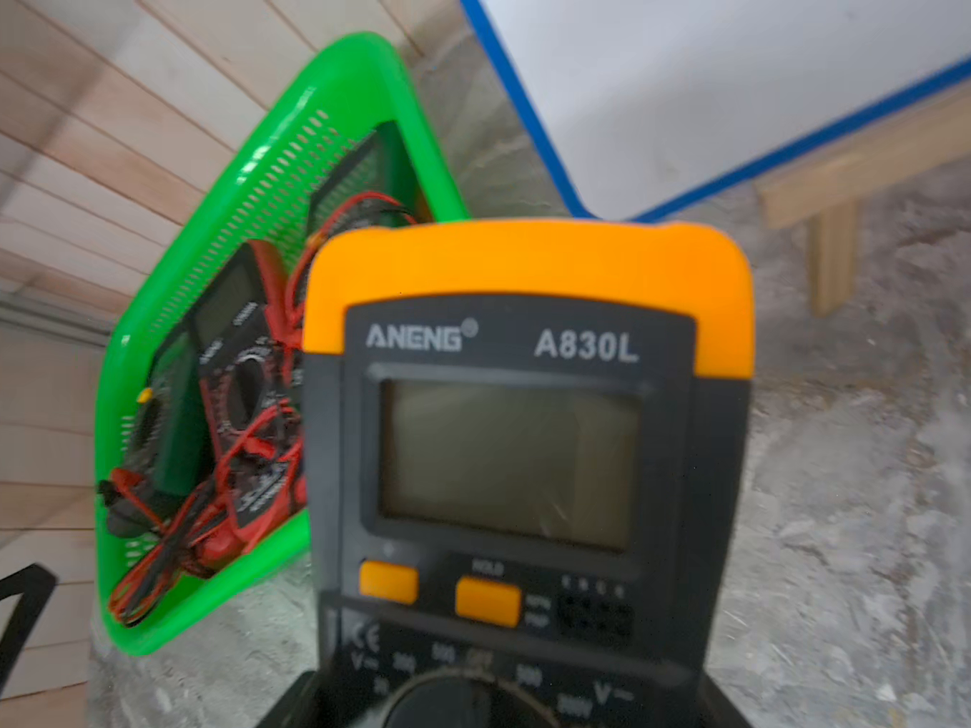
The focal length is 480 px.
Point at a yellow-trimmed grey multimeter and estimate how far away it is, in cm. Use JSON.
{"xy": [530, 359], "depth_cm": 6.7}
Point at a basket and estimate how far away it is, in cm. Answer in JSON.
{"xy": [350, 94], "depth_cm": 31.5}
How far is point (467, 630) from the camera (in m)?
0.072
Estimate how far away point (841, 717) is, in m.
0.197
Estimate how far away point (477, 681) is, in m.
0.071
